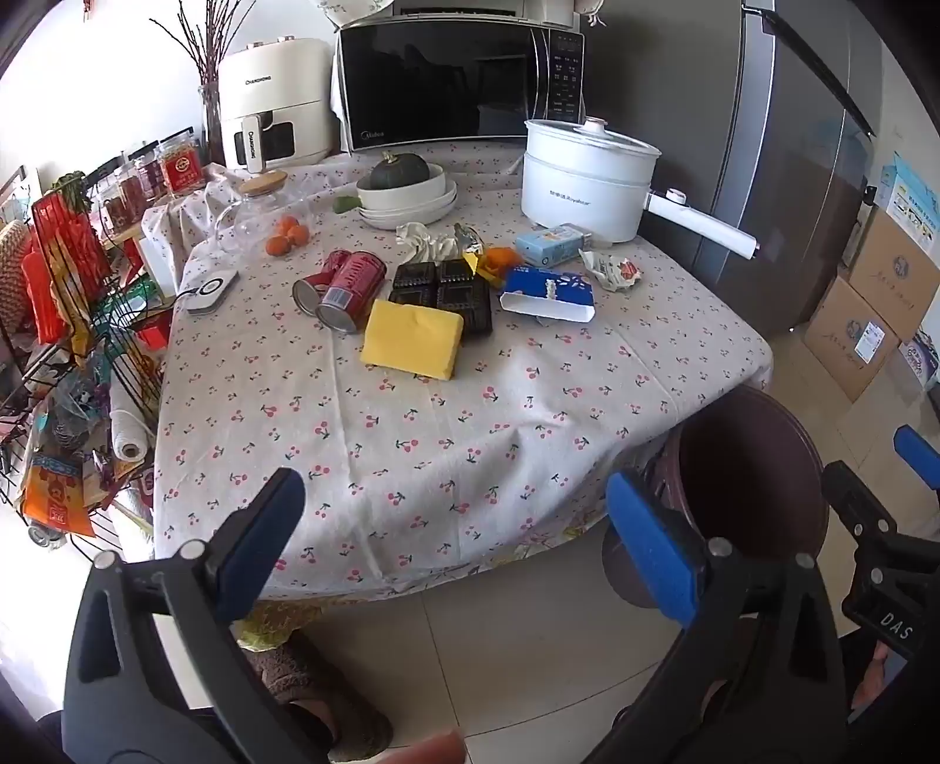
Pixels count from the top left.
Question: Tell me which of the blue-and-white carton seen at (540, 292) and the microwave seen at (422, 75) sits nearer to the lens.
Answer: The blue-and-white carton is in front.

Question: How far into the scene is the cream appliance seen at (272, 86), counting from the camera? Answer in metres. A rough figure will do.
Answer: Roughly 0.45 m from the viewpoint.

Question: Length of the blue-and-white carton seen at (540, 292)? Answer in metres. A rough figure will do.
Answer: I'd put the blue-and-white carton seen at (540, 292) at 0.09 m.

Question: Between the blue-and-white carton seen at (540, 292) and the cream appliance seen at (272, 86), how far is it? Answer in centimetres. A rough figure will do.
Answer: It's about 63 cm.

